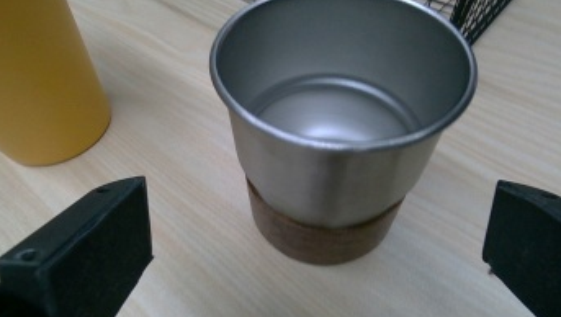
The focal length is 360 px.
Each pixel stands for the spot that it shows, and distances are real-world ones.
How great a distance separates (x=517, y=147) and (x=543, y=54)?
0.310 ft

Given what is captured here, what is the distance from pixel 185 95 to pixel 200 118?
0.076ft

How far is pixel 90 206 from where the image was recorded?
0.074 meters

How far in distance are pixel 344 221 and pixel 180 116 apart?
0.416 ft

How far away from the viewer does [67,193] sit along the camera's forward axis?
0.177 m

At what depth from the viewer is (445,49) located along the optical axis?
115 millimetres

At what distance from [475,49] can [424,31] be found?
0.493 ft

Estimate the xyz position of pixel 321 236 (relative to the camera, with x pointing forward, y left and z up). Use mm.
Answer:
(130, -15, -29)

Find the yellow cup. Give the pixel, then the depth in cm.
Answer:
[12,61], 14.0 cm

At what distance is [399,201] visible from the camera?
0.440 ft

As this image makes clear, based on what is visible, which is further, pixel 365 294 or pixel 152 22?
pixel 152 22

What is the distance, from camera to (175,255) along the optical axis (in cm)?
15.6

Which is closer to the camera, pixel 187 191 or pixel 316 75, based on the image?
pixel 316 75

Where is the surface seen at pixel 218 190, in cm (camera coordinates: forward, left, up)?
(17.6, 3.1, -1.6)

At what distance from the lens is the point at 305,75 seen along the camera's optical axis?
0.153 m

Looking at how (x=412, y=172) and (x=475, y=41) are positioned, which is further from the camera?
(x=475, y=41)

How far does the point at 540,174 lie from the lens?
178mm

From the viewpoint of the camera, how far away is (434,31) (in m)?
0.117

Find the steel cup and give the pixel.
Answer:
(342,115)
